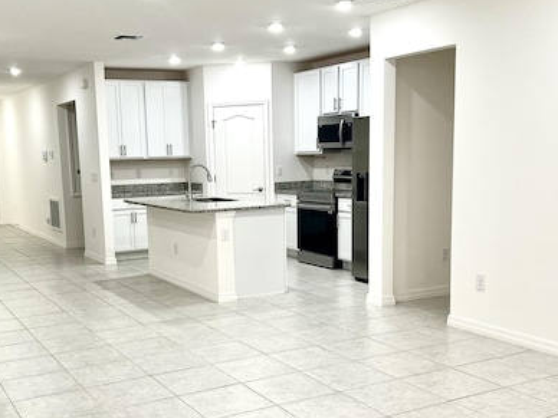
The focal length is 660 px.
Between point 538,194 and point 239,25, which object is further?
point 239,25

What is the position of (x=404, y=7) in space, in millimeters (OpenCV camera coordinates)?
(980, -1577, 5412)

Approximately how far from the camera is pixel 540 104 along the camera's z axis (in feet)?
14.6

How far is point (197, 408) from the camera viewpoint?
348 centimetres

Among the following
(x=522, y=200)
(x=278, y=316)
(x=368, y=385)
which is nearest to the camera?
(x=368, y=385)

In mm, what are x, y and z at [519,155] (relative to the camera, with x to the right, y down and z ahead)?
(1603, -347, 4584)

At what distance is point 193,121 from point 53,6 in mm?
4120

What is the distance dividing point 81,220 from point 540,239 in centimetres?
720

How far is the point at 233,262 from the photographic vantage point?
6.08 metres

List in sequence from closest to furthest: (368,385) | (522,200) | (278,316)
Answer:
(368,385)
(522,200)
(278,316)

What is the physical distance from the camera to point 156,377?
3987mm

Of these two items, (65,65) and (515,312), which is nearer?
(515,312)

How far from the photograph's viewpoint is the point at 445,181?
6163 millimetres

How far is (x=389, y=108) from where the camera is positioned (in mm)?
5696

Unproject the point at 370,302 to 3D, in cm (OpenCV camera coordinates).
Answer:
(81, 84, 591)

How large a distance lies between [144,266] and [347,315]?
3.38 meters

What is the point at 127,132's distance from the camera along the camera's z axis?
8.68m

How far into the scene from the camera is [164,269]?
281 inches

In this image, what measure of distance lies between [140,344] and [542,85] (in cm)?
323

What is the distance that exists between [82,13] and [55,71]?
12.6 feet

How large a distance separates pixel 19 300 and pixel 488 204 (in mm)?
4340

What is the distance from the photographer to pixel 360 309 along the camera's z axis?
18.7 feet

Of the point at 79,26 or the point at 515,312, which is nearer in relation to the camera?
the point at 515,312
